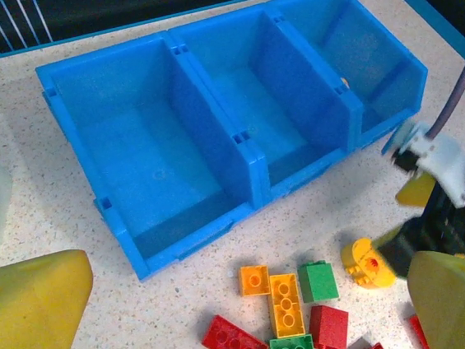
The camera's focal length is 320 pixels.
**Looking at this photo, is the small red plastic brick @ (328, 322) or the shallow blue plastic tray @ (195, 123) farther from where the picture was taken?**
From the camera's viewpoint, the farther of the small red plastic brick @ (328, 322) and the shallow blue plastic tray @ (195, 123) is the shallow blue plastic tray.

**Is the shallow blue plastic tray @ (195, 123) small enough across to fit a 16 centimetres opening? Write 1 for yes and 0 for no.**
0

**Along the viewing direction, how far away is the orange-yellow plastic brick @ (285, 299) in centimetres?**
In this image, the depth of the orange-yellow plastic brick @ (285, 299) is roughly 35.8 centimetres.

